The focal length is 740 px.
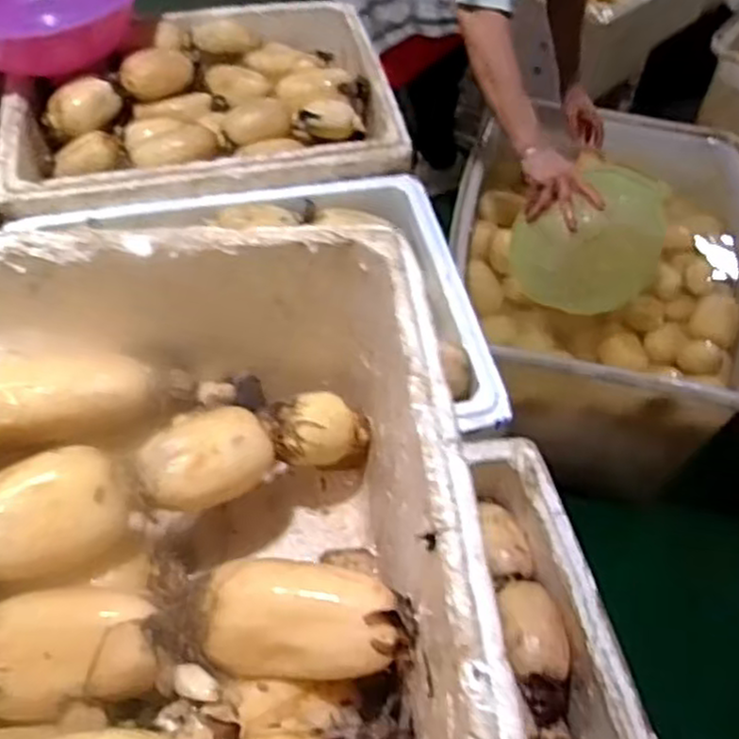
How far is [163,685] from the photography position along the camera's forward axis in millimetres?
519

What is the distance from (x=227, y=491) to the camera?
597 mm

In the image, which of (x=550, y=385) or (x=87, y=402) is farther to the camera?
(x=550, y=385)

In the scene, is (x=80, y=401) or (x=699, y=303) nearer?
(x=80, y=401)

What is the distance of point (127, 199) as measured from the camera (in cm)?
100.6

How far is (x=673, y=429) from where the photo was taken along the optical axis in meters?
1.278

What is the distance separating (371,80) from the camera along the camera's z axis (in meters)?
1.138

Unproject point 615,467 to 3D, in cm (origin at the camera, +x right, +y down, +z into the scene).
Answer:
(46.7, 18.6, 141.1)

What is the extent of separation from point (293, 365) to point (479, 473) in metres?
0.264

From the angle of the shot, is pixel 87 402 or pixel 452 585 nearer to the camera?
pixel 452 585

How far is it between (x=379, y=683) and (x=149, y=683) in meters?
0.178

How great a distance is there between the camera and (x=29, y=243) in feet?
1.878

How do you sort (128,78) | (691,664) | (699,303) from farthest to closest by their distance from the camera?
(691,664)
(699,303)
(128,78)

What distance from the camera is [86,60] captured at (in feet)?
3.729

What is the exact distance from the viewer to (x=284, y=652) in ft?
1.709

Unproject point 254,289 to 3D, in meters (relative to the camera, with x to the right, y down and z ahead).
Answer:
(-0.096, -0.066, 0.617)

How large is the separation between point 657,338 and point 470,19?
59.9 centimetres

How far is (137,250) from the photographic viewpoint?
0.582 metres

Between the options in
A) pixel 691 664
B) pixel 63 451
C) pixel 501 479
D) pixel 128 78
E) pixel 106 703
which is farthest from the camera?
pixel 691 664

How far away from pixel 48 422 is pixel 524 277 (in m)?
0.823

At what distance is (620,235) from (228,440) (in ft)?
2.505

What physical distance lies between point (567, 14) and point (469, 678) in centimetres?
130.3

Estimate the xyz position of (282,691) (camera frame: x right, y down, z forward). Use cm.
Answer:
(-6.4, 23.7, 54.6)
